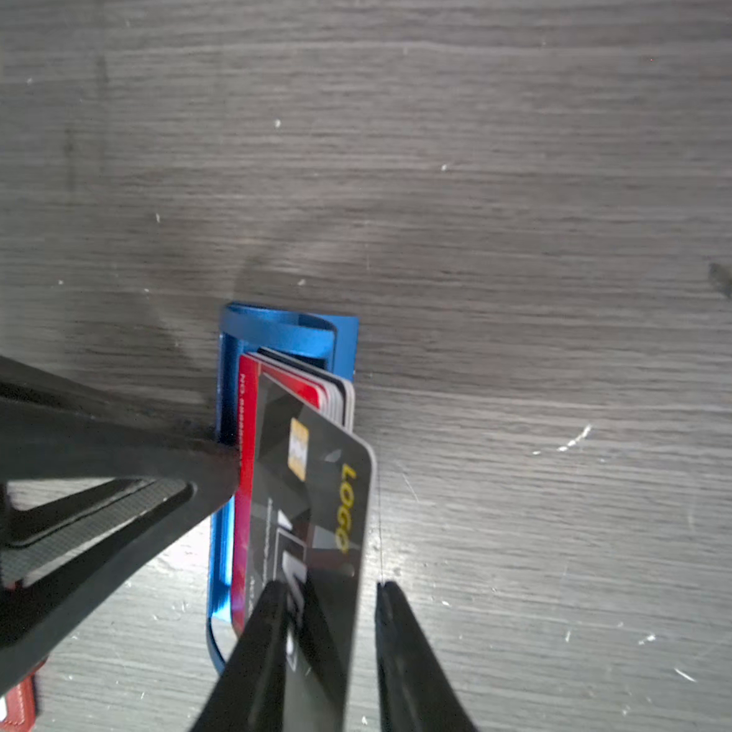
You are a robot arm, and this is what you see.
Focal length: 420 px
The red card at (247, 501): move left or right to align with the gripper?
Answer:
right
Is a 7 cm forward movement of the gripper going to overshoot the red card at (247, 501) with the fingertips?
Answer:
yes
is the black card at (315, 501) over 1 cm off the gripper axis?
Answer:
yes
